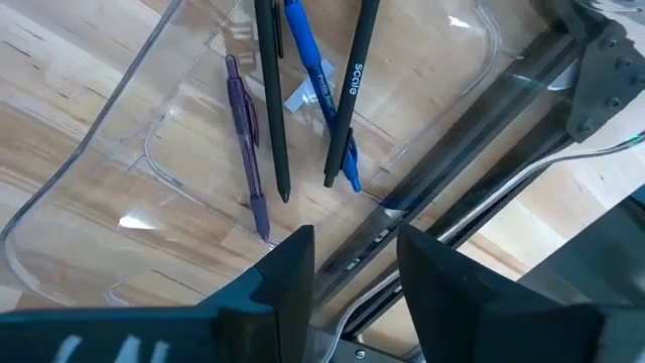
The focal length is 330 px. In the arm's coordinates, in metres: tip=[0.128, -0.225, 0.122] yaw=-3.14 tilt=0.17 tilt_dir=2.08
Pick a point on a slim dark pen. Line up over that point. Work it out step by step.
Slim dark pen: at (341, 135)
Going straight down, the gripper lands at: (329, 117)
Offset right in the image ≈ 0.007 m
Offset up in the image ≈ -0.010 m
Image right, in the arm's axes = (cos(yaw), sin(yaw)) = (cos(-3.14), sin(-3.14)) = (-1.000, -0.002)
Image up, in the arm's axes = (-sin(yaw), cos(yaw)) = (0.002, -1.000)
Move = offset right * image right + offset up * image up = 0.007 * (-1.000, -0.002) + (-0.010) * (0.002, -1.000) = (-0.007, 0.010) m
New position = tip + move = (0.128, -0.225) + (-0.007, 0.010) = (0.121, -0.215) m
Distance to move = sqrt((-0.007)^2 + 0.010^2) = 0.012 m
Lined up before the move (within 0.02 m)? 0.012 < 0.02, so yes
